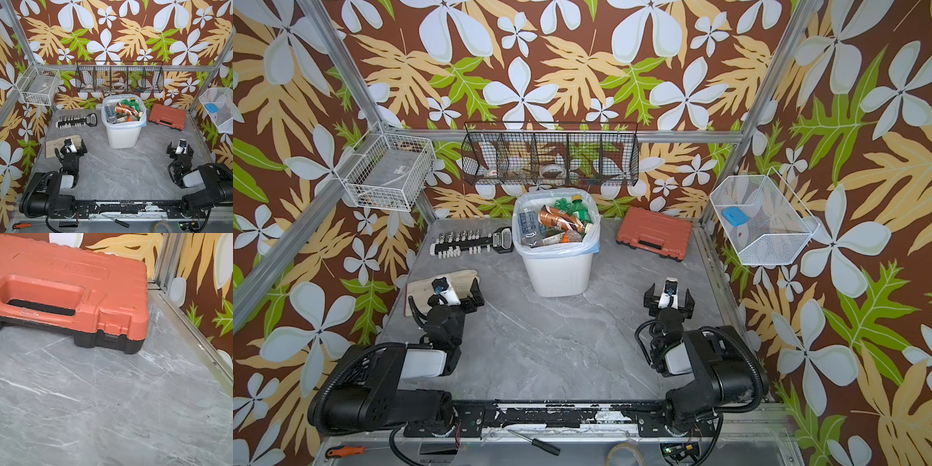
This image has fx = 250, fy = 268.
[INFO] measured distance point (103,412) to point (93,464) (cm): 4.9
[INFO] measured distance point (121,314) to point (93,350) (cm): 6.0
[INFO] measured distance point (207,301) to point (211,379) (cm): 19.1
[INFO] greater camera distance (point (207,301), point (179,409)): point (207,301)
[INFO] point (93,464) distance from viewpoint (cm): 21.8
